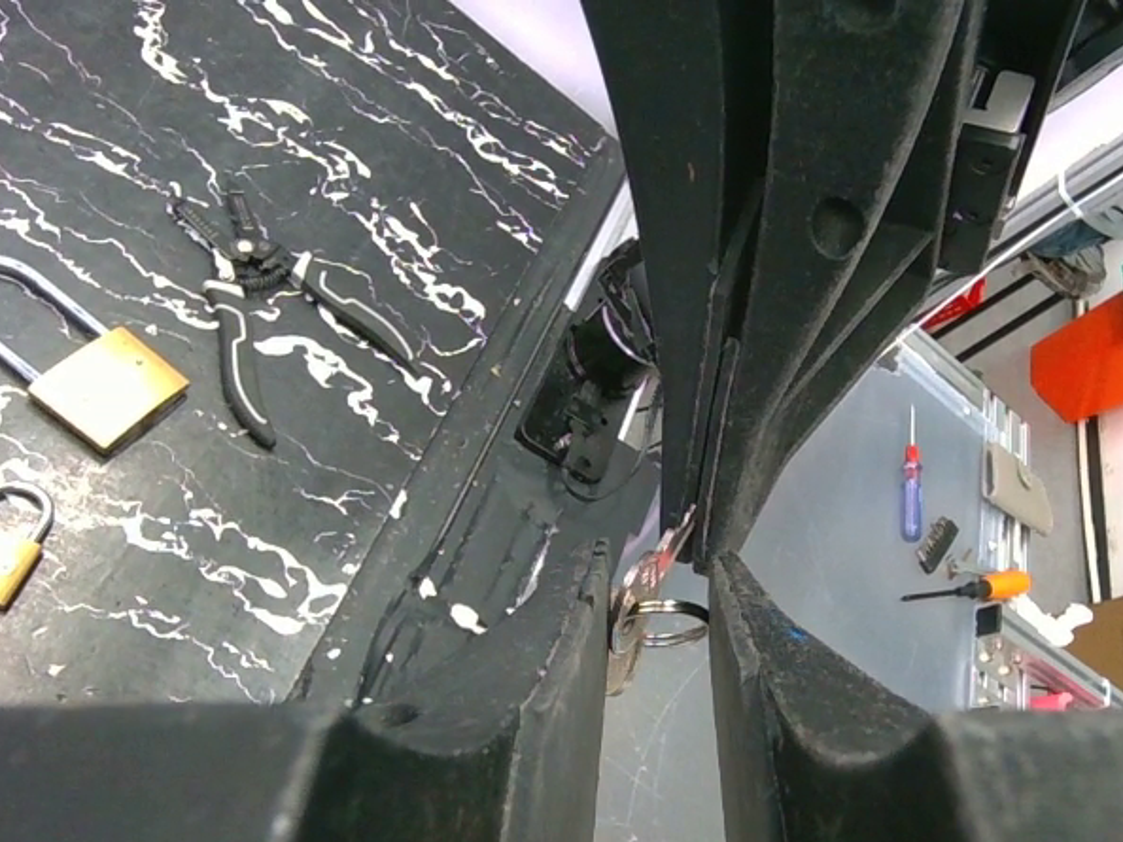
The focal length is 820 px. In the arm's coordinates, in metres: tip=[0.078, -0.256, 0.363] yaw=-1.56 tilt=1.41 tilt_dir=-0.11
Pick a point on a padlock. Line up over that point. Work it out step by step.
Padlock: at (114, 386)
Where the gripper would land: (239, 767)
Gap right in the image ≈ -0.104 m
Gap up in the image ≈ 0.174 m
Image right, in the arm's axes = (cos(yaw), sin(yaw)) = (cos(-1.56), sin(-1.56)) = (0.011, -1.000)
Image up, in the arm's axes = (-sin(yaw), cos(yaw)) = (1.000, 0.011)
Move = gap right × image right + gap up × image up = -0.104 × (0.011, -1.000) + 0.174 × (1.000, 0.011) = (0.173, 0.106) m
New position = tip + move = (0.078, -0.256) + (0.173, 0.106) = (0.251, -0.150) m
Length of the move = √(0.173² + 0.106²) = 0.203 m
Lined up already (within 0.02 m)? 0.203 ≥ 0.02, so no
